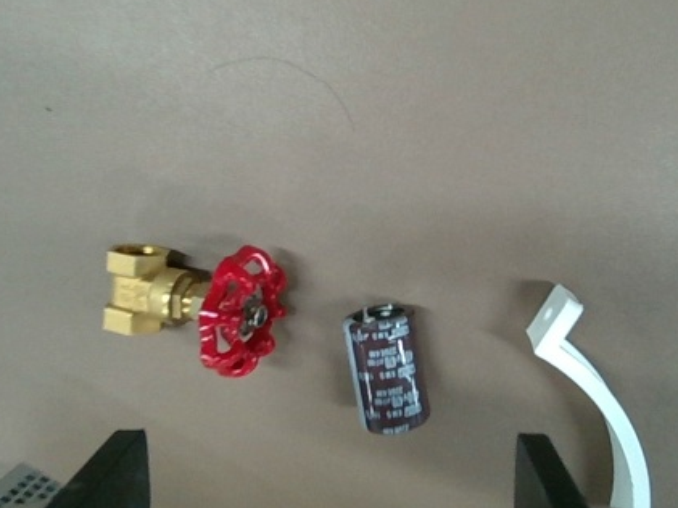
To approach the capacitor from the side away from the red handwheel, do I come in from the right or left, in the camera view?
right
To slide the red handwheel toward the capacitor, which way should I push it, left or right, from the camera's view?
right
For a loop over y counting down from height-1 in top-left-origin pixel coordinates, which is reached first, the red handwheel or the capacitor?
the capacitor
